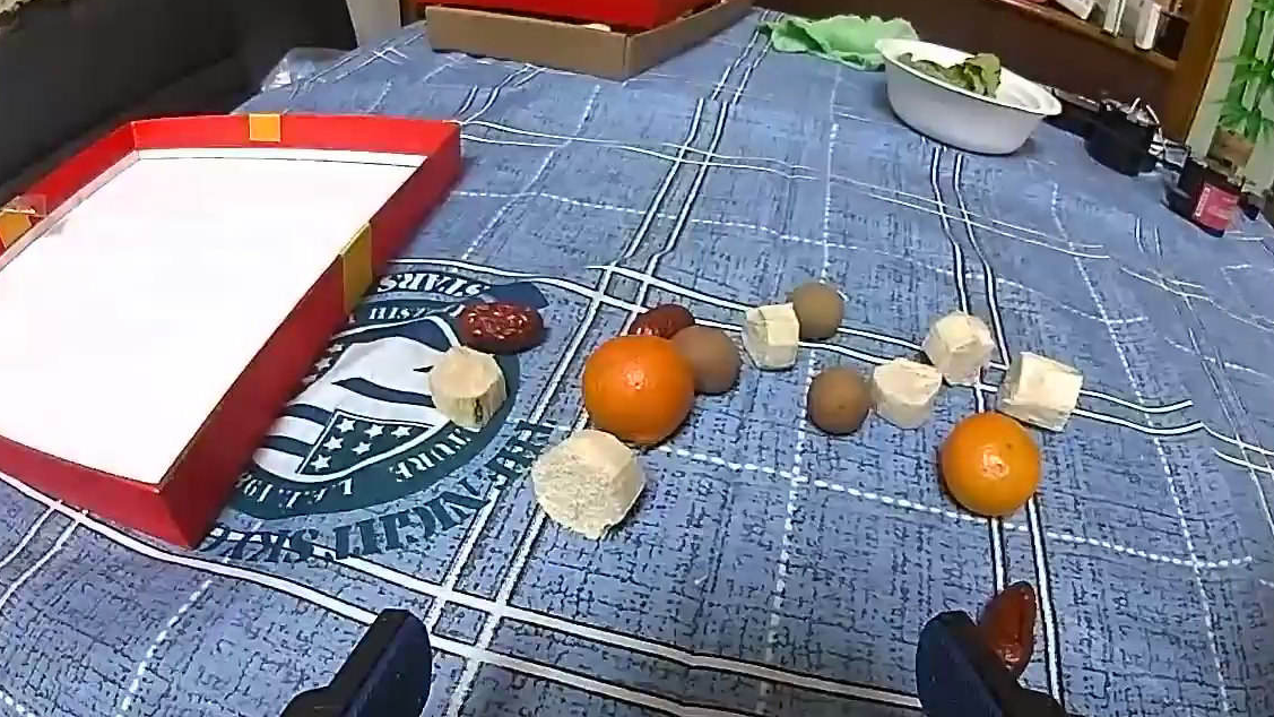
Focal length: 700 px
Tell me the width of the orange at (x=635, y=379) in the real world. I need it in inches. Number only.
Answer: 1.3
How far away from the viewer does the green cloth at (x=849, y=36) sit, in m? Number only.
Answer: 0.582
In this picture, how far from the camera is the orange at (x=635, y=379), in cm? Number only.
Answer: 20.7
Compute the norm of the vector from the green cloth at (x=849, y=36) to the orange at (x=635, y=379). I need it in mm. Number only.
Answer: 561
